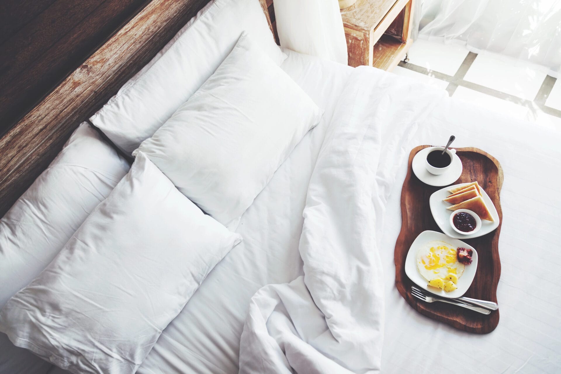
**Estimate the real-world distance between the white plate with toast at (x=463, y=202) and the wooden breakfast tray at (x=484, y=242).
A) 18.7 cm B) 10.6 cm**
B) 10.6 cm

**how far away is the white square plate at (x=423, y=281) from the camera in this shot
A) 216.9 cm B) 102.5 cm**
B) 102.5 cm

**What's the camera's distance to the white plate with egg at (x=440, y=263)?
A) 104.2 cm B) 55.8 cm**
A) 104.2 cm

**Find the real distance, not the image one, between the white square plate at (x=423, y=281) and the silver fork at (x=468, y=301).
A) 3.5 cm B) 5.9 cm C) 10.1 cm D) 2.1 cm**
C) 10.1 cm

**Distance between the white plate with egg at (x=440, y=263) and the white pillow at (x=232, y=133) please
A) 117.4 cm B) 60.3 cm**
B) 60.3 cm

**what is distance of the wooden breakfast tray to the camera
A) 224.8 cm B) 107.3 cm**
B) 107.3 cm

